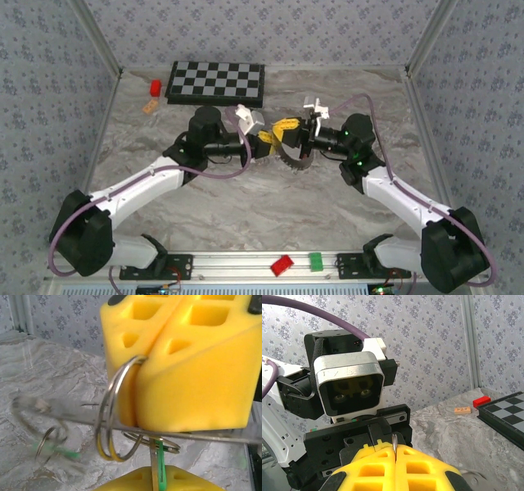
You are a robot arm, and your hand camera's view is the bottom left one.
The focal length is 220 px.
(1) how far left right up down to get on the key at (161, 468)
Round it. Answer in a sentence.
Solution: Shift 0 centimeters to the right and 2 centimeters up.
